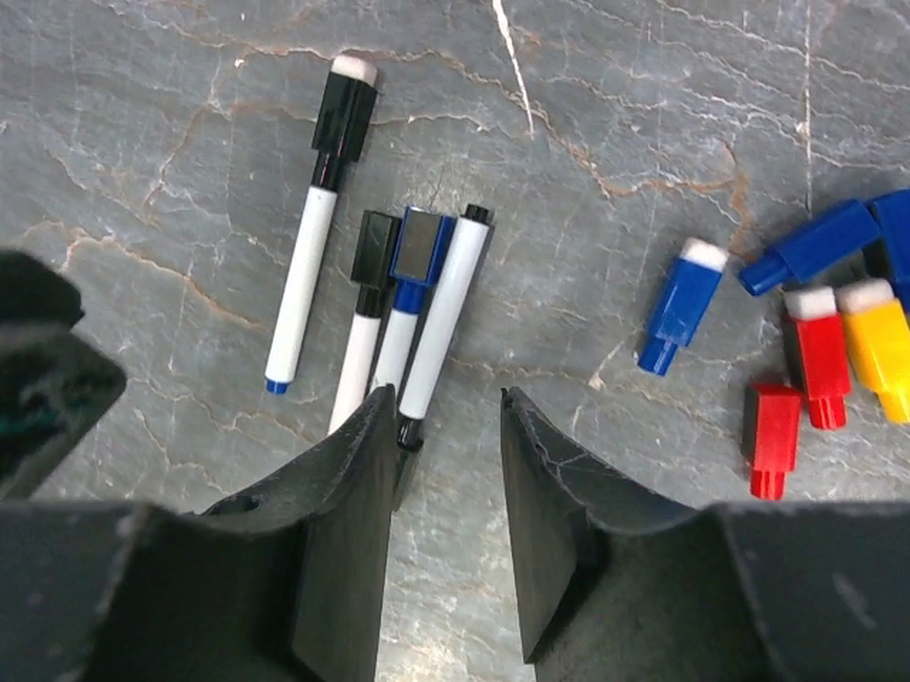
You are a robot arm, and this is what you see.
Give me the width of the blue cap at (842, 230), please. I need it in cm. 1.3 centimeters
